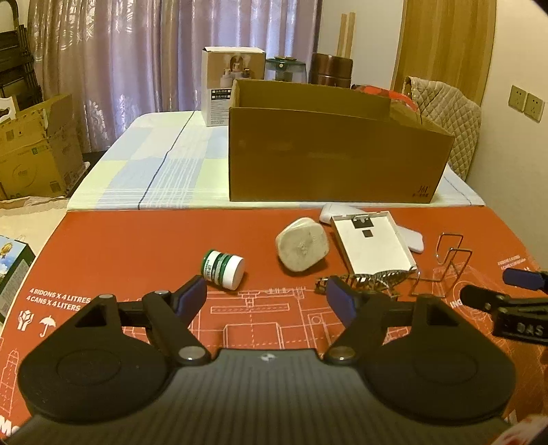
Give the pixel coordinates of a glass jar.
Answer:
(286, 68)

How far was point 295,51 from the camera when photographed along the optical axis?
4.140 ft

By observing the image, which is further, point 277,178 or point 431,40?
point 431,40

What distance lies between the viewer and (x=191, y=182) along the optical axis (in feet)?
1.219

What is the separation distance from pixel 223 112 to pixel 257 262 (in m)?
0.416

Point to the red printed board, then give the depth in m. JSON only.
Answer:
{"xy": [136, 246], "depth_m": 0.262}

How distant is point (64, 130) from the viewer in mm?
793

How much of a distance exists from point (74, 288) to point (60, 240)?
0.096 metres

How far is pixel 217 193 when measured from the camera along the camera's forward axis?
0.351 m

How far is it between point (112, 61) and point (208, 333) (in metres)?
1.592

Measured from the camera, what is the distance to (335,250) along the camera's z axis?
283 millimetres

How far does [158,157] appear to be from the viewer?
0.427m

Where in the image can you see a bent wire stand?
[445, 263]

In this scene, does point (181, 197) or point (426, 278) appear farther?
point (181, 197)

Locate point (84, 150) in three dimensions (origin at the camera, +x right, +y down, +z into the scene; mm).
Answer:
(-1256, -466, 1381)

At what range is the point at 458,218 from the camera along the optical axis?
13.95 inches

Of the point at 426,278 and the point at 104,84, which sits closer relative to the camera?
the point at 426,278

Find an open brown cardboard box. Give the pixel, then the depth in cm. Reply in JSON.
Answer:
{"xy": [336, 150], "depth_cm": 30.1}

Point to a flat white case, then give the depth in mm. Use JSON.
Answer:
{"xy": [373, 245], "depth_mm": 277}

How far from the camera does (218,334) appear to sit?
0.636 feet

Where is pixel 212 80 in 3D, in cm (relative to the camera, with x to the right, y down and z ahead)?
(-12.0, -29.8, 49.2)

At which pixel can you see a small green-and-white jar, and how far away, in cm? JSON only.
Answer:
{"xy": [223, 269], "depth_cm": 21.6}

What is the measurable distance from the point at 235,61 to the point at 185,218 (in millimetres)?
381
